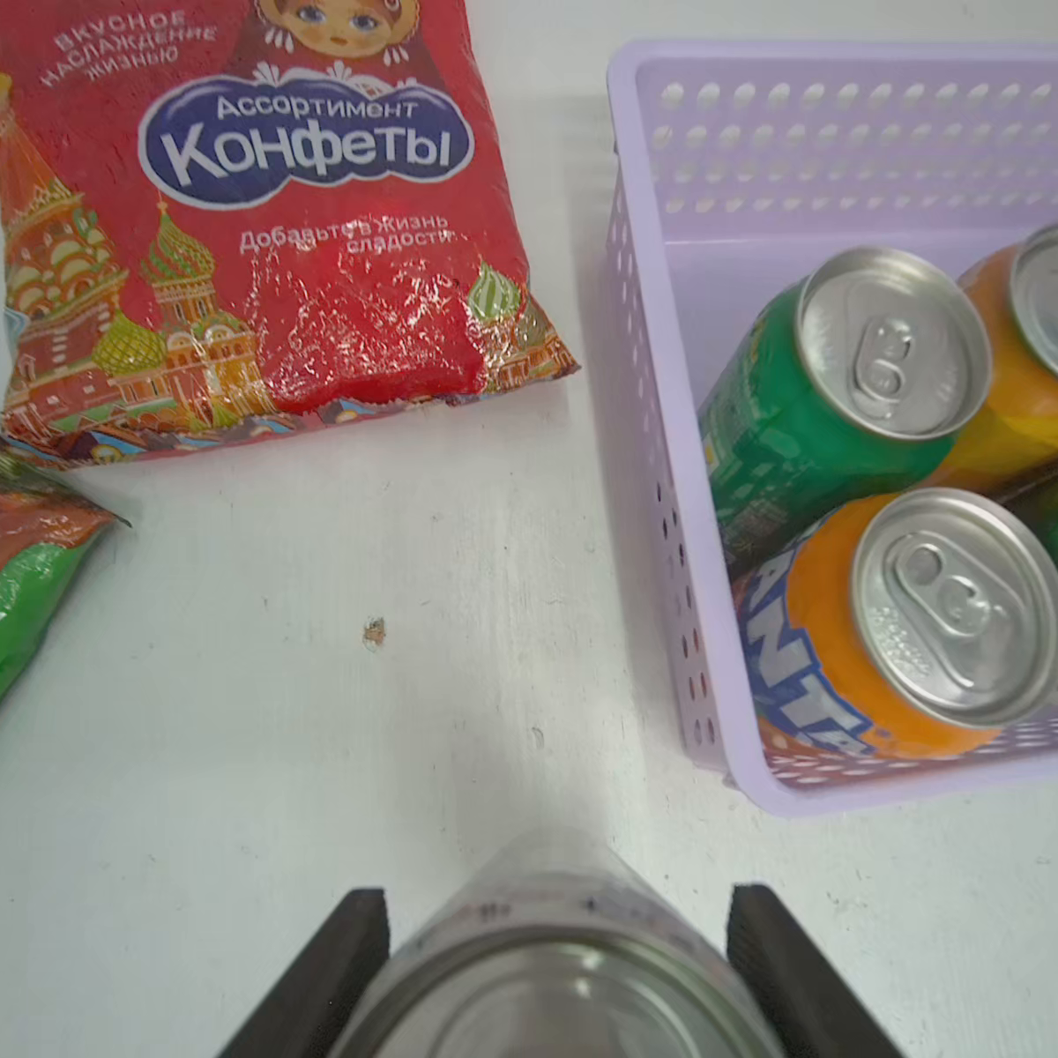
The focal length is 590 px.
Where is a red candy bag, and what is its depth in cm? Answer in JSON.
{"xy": [264, 258], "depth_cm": 22.0}
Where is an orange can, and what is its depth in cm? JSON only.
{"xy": [905, 633], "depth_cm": 14.0}
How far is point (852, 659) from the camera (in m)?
0.142
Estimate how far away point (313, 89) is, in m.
0.241
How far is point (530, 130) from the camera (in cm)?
31.3
